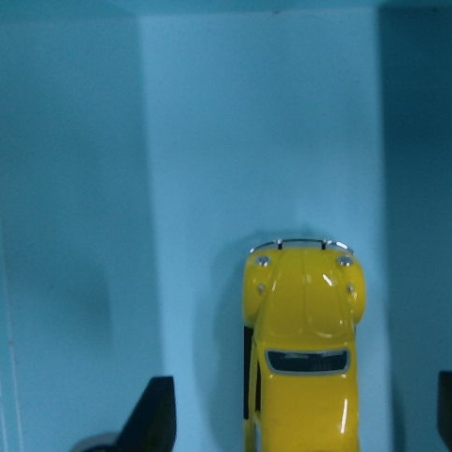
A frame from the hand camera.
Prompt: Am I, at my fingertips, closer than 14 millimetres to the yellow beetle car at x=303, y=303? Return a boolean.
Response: False

